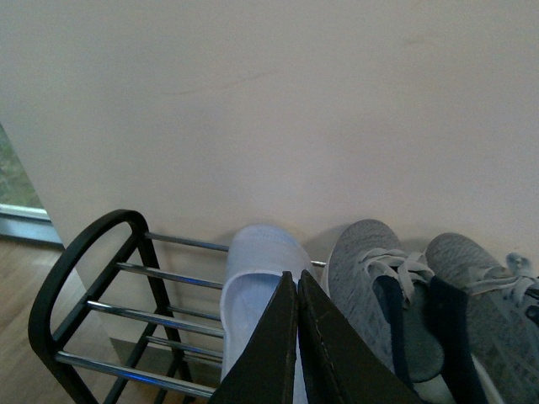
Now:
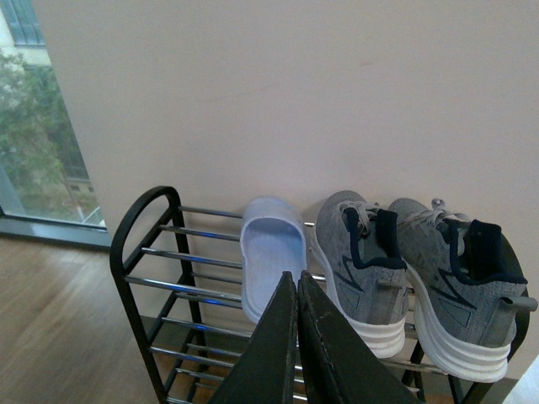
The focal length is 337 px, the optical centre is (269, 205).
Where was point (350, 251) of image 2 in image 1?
[392, 358]
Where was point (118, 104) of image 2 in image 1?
[52, 99]
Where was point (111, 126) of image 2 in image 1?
[47, 128]
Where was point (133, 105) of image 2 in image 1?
[72, 100]
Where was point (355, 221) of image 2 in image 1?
[399, 301]
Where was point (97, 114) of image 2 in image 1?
[25, 111]
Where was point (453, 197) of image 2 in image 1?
[517, 232]
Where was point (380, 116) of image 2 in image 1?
[425, 122]
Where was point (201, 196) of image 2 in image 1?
[174, 220]
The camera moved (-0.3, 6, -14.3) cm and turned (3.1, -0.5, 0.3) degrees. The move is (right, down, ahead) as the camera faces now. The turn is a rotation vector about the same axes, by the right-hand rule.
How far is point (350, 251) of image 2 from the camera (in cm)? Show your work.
Same point in image 1: (392, 358)
Lens distortion: small
Corrected for the turn = (392, 358) rotated by (-3.1, 0.5, -0.3) degrees = (400, 380)
Parallax in y = 380 - 251 = 129 px
Pixels from centre = 380 - 205 = 175 px
Depth = (focal length * move down - pixels from centre * move ahead) / parallax = (337 * 6 - 175 * (-14.3)) / 129 = (2022 - (-2502.5)) / 129 = 4524.5 / 129 = 35.1 cm
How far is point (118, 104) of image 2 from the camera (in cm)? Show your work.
Same point in image 1: (52, 99)
Lens distortion: small
Corrected for the turn = (52, 99) rotated by (-3.1, 0.5, -0.3) degrees = (59, 120)
Parallax in x = 59 - 118 = -59 px
Pixels from centre = 59 - 269 = -210 px
Depth = (focal length * move right - pixels from centre * move ahead) / parallax = (337 * (-0.3) - (-210) * (-14.3)) / (-59) = (-101.1 - 3003) / (-59) = -3104.1 / (-59) = 52.6 cm
